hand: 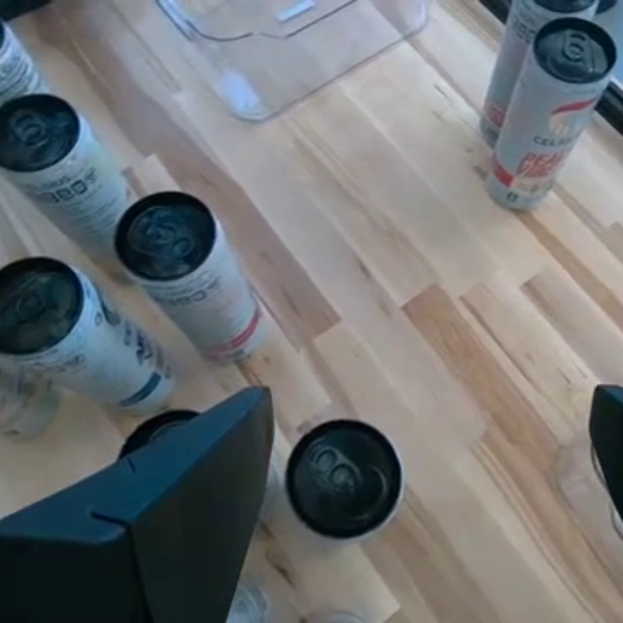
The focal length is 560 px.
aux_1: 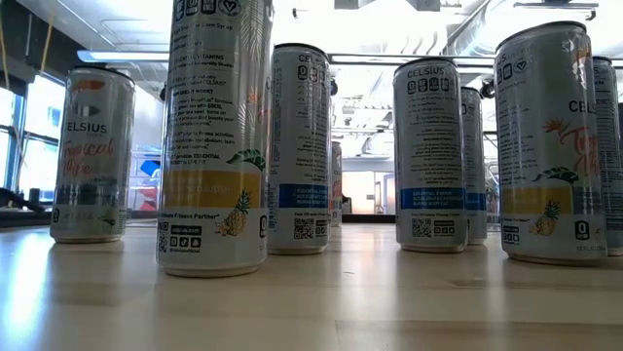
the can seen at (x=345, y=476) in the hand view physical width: 5.4cm
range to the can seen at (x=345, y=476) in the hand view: 26.6cm
